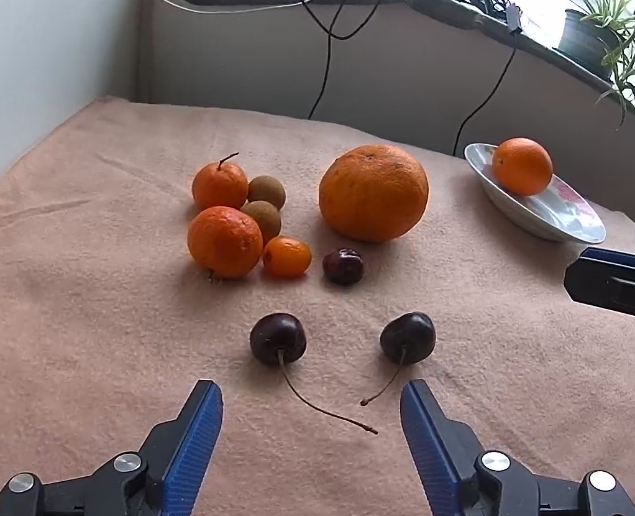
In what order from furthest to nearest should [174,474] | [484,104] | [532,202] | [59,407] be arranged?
[484,104], [532,202], [59,407], [174,474]

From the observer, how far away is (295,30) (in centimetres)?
45.1

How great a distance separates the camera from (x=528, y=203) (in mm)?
377

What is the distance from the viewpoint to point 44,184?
22.9 centimetres

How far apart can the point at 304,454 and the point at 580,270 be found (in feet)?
0.446

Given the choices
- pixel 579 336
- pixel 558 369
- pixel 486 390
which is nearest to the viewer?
pixel 486 390

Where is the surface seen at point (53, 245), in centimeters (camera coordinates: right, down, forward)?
(-15.7, -1.0, 18.9)

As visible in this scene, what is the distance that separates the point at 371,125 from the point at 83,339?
49.6 centimetres

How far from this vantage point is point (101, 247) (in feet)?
0.649

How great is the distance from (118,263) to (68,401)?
0.086m

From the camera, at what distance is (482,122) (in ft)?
1.800

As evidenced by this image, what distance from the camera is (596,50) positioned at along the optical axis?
499 millimetres

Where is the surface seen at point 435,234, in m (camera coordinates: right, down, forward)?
(0.091, -0.019, 0.286)

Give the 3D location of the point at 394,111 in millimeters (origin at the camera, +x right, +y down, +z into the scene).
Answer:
(114, -219, 532)

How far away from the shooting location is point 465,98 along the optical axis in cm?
52.2

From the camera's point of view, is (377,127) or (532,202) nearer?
(532,202)

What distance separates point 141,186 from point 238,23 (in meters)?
0.327

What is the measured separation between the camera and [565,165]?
1.979 ft

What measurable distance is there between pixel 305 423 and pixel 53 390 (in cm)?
11.1

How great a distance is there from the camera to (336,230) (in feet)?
0.822

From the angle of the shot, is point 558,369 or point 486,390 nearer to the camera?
point 486,390

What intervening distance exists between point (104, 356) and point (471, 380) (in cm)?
18.2
